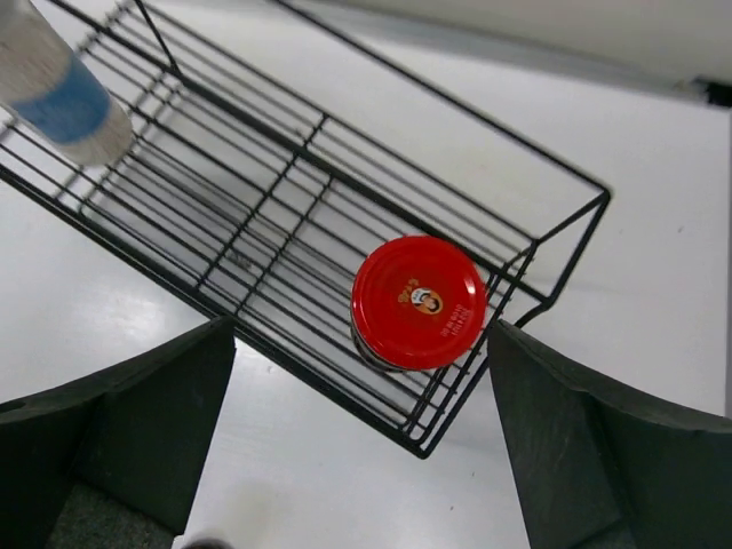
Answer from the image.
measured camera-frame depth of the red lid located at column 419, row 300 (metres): 0.217
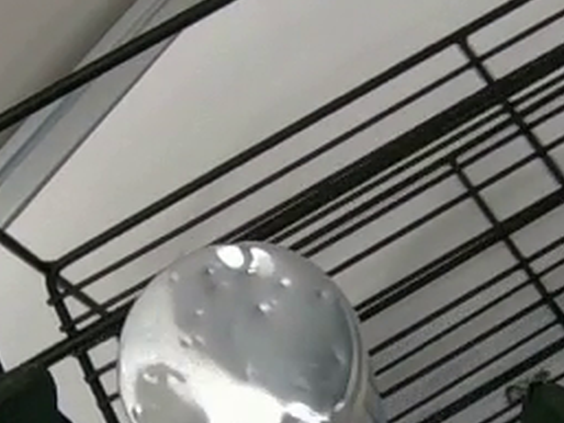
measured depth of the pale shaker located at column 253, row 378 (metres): 0.199
